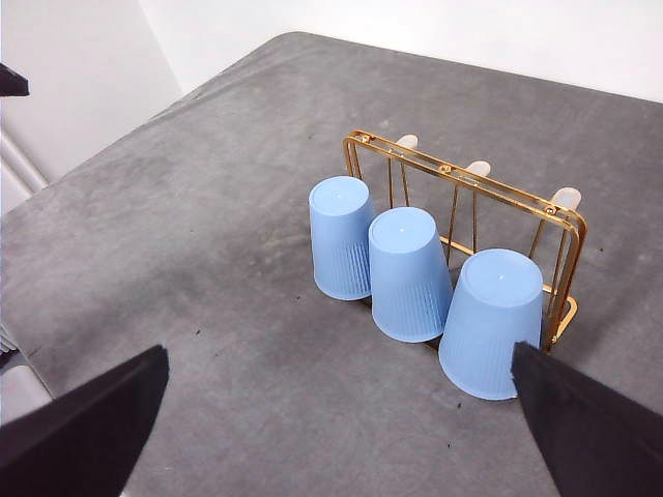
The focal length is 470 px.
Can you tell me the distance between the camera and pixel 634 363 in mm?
422

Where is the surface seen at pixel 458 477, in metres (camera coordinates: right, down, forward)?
(0.098, 0.192, 0.390)

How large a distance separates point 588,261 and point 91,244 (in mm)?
657

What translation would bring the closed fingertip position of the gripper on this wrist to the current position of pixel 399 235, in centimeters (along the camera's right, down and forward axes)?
(4.8, -3.9, 26.1)

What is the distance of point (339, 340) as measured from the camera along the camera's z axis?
1.639ft

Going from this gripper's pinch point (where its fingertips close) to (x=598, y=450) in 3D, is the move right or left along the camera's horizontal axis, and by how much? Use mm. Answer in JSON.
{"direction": "right", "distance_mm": 47}

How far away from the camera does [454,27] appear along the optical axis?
2.568ft

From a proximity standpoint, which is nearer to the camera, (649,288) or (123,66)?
(649,288)

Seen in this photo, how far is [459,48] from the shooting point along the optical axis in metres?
0.802

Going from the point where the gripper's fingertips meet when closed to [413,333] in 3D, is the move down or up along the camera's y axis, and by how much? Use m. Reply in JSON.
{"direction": "down", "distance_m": 0.050}

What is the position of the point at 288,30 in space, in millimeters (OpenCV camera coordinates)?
(-116, -490, 1059)

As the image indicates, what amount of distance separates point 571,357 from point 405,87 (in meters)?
0.531

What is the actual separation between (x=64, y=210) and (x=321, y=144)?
42.8 centimetres

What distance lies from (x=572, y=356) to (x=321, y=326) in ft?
0.819

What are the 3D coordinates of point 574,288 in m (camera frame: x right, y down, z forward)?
(0.242, 0.043, 0.484)

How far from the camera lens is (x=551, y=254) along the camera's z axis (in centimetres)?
51.8

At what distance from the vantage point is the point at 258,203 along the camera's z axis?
26.66 inches

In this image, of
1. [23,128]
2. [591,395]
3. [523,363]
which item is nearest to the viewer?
[591,395]

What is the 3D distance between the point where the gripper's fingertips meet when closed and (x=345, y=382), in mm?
358

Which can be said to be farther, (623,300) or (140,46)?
(140,46)

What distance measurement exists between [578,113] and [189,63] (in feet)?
3.879

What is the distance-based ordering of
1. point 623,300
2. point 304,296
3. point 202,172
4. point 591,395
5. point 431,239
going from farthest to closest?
point 202,172
point 304,296
point 623,300
point 431,239
point 591,395

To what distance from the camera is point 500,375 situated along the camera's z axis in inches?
14.35

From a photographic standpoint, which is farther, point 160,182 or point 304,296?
point 160,182

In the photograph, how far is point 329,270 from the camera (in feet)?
1.504

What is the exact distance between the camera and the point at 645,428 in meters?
0.079

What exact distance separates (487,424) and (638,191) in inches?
13.45
